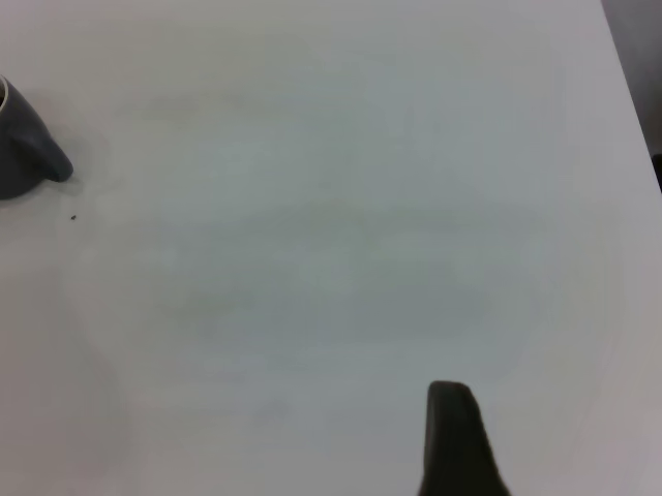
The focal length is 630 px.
Compute the depth of point (x=571, y=112) in camera coordinates.
[1] 60.4 centimetres
[2] 102.8 centimetres
[1]
Tell me how far into the scene point (x=175, y=395) sits, measured from the camera.
[1] 87.3 centimetres
[2] 26.1 centimetres
[3] 47.7 centimetres
[4] 159.6 centimetres
[3]
Find the distance between point (x=478, y=366) and the camera.
[1] 101.8 centimetres
[2] 48.4 centimetres
[2]
